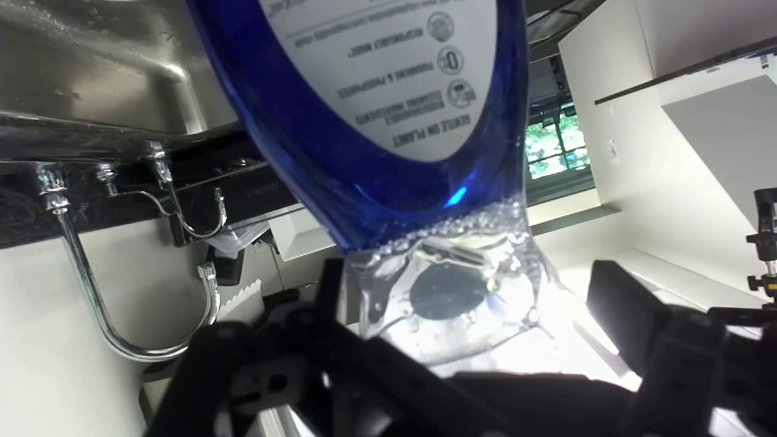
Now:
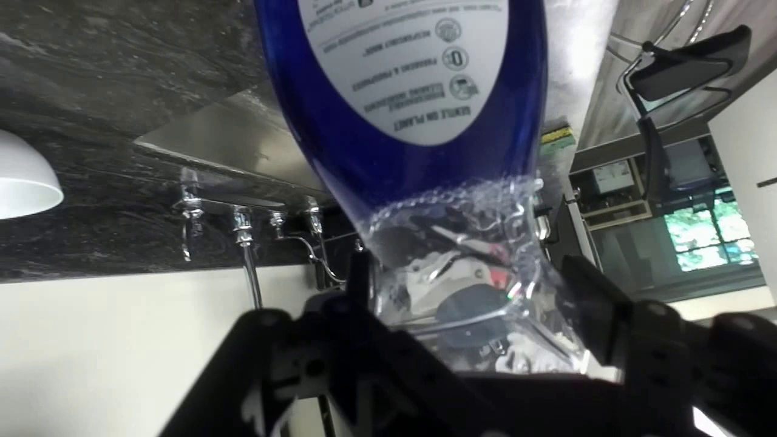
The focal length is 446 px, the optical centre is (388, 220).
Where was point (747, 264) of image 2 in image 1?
[581, 170]
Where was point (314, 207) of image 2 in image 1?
[159, 152]
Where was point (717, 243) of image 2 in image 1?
[560, 152]
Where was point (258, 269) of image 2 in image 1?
[85, 236]
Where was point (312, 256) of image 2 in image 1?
[161, 211]
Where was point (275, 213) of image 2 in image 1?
[103, 165]
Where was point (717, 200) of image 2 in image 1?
[562, 114]
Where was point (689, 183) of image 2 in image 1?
[541, 100]
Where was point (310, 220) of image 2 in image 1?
[155, 166]
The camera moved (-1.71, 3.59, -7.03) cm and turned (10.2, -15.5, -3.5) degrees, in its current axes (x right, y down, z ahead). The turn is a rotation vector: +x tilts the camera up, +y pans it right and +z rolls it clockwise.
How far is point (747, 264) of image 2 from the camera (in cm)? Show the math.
In image 1: (581, 170)
Lens distortion: small
Corrected for the turn = (581, 170) rotated by (-10.2, 15.5, 3.5) degrees = (748, 266)
Disparity in y = 266 − 264 = 2 px, too small to triangulate
Depth ≈ 507.2 cm
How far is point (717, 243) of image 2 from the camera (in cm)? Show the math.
In image 1: (560, 152)
Lens distortion: small
Corrected for the turn = (560, 152) rotated by (-10.2, 15.5, 3.5) degrees = (719, 244)
Disparity in x = 719 − 717 = 2 px, too small to triangulate
Depth ≈ 528.5 cm
